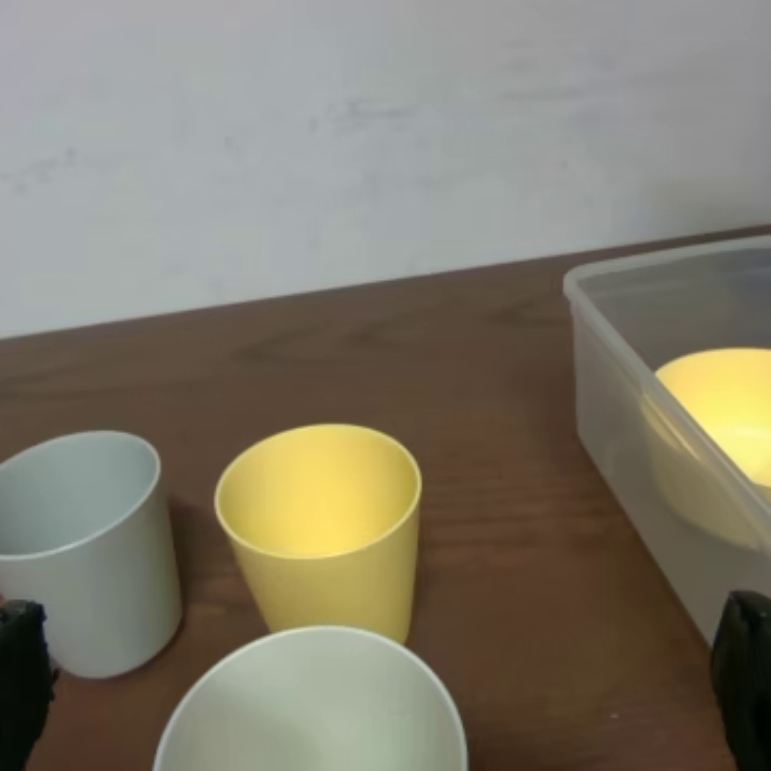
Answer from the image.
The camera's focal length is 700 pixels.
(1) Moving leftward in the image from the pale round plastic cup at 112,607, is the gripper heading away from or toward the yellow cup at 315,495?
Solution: Away from.
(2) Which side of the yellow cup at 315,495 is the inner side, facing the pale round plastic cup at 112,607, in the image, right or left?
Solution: Left.
